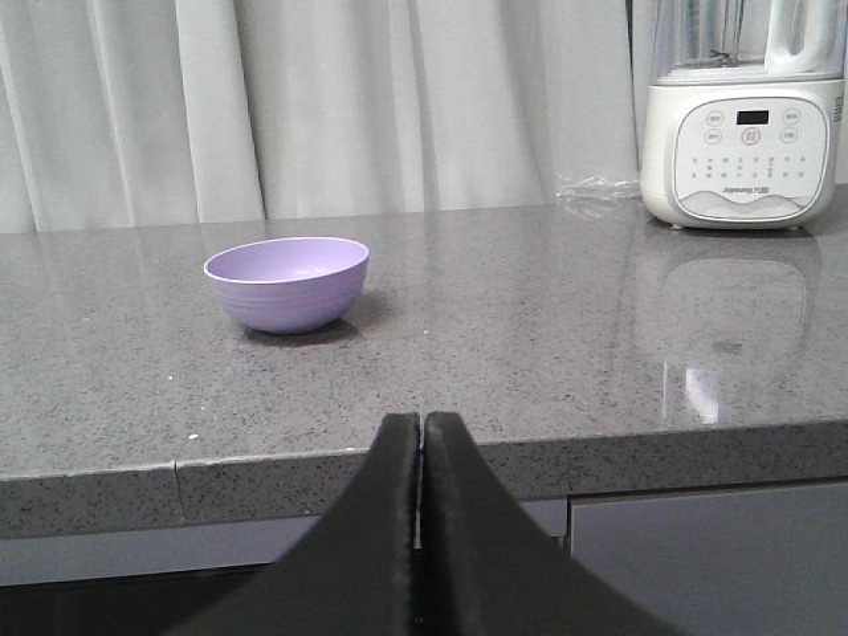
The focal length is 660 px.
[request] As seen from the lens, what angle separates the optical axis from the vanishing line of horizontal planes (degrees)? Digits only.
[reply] 21
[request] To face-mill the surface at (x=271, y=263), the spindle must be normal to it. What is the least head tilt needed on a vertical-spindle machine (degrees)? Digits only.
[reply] 66
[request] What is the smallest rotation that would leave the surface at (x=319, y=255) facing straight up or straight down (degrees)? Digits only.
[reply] 72
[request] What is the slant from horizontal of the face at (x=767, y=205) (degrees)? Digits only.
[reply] 87
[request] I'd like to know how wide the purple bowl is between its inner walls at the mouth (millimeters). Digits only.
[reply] 127
